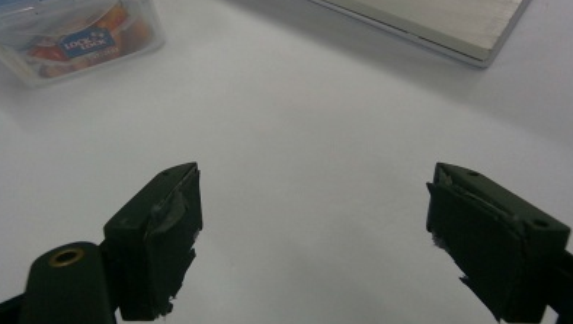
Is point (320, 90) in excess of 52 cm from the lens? No
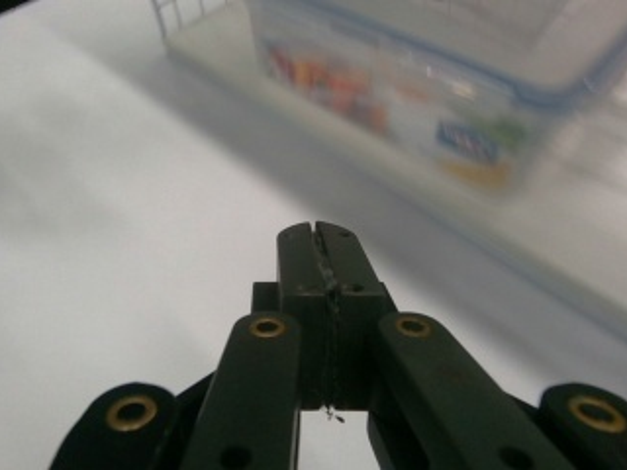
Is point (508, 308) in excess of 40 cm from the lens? No
